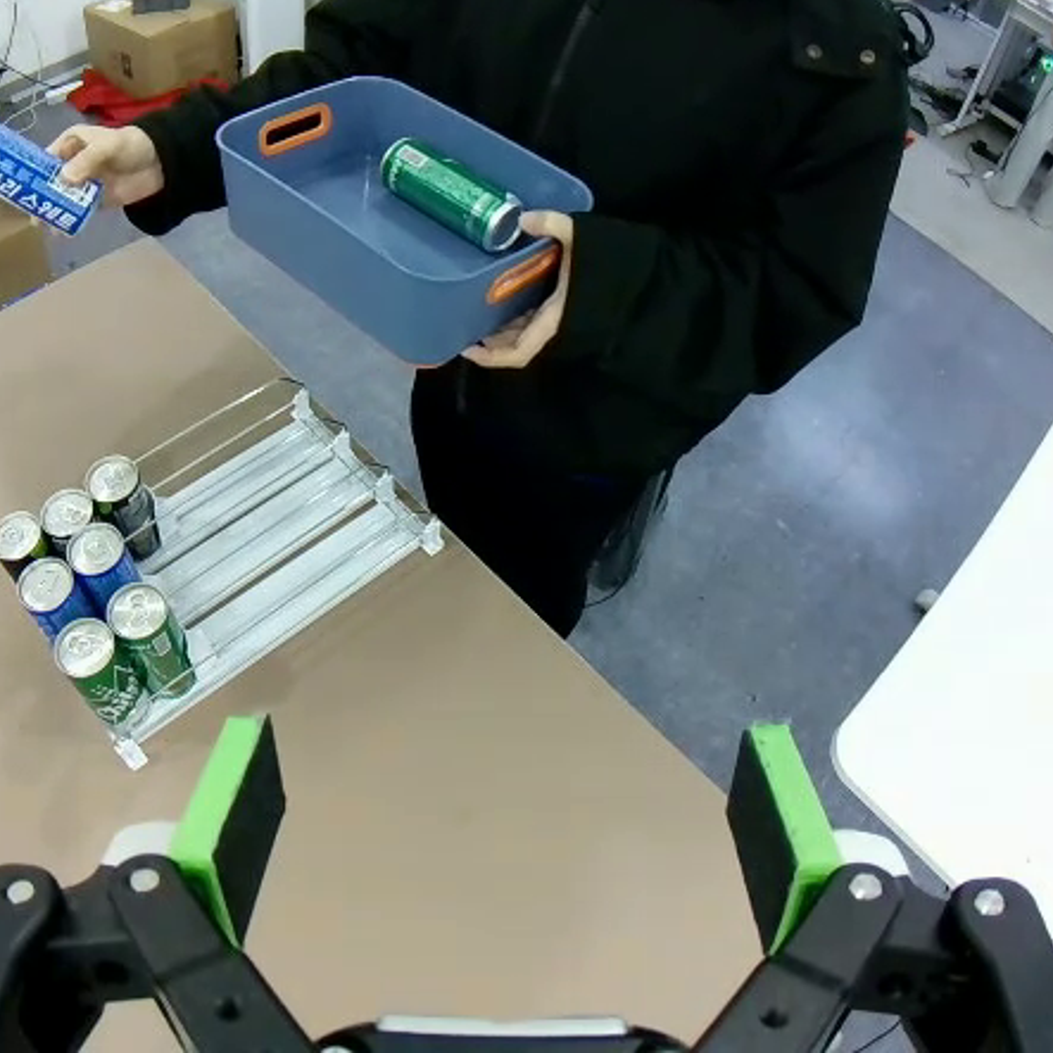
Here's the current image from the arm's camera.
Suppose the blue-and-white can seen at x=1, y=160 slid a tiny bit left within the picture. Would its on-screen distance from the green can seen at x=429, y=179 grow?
yes
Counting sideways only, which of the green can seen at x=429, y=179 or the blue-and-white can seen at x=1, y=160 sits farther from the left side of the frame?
the green can
